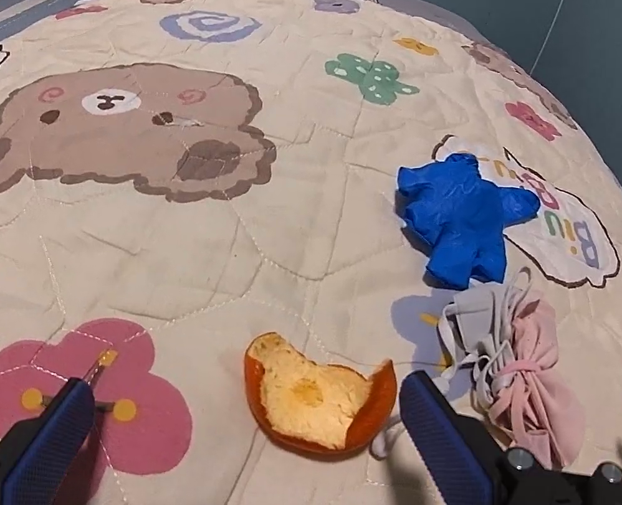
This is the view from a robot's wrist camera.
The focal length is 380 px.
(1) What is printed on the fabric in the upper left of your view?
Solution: a brown cartoon bear
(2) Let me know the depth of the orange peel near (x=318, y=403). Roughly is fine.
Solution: around 13 centimetres
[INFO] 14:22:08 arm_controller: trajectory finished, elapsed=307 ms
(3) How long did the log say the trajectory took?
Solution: The log says the trajectory took 307 ms.
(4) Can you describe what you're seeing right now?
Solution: I see a cream quilt with cartoon prints, on which lie a piece of orange peel, a crumpled blue object and a pink and grey bundle of cloth, with my gripper fingers at the bottom.
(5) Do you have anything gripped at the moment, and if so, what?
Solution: No, my gripper is open and doesn't appear to be holding anything, though a piece of orange peel lies between its fingers.
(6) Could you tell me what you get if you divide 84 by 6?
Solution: 14
